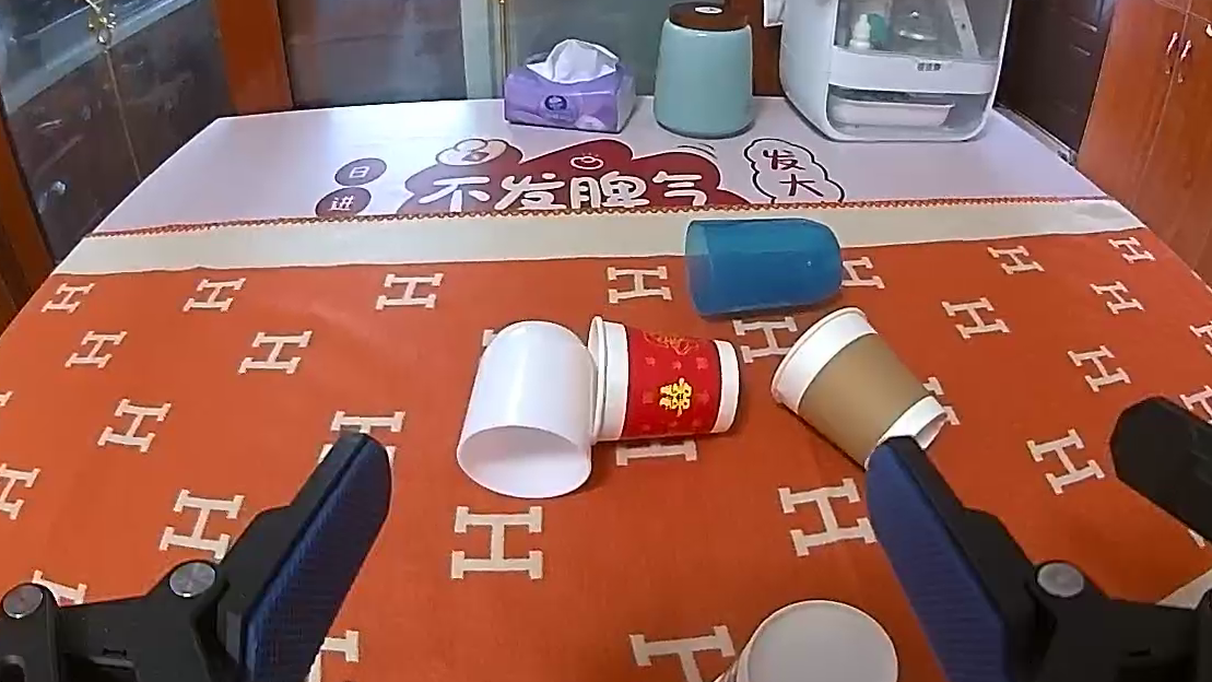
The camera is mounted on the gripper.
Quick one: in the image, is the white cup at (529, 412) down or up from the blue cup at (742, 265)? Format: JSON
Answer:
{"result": "down"}
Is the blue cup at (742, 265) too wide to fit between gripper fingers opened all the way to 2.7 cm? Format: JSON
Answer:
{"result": true}
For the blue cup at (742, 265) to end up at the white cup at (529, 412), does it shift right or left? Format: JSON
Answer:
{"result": "left"}
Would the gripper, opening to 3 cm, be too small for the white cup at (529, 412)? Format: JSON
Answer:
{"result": true}
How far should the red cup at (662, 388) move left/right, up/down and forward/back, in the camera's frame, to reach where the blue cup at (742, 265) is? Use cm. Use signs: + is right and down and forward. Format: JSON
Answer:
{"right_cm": 5.9, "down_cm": -6.1, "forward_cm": 10.6}
